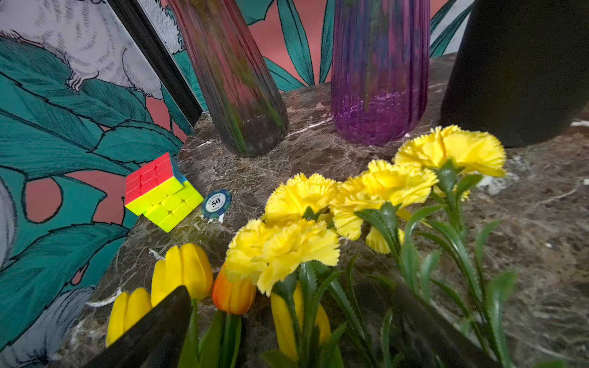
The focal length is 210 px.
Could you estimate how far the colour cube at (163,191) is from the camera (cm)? About 22.2 cm
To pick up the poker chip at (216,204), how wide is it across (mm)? About 39 mm
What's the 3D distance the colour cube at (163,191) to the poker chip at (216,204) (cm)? About 5.8 cm
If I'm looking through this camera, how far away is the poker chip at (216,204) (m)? About 0.251 m
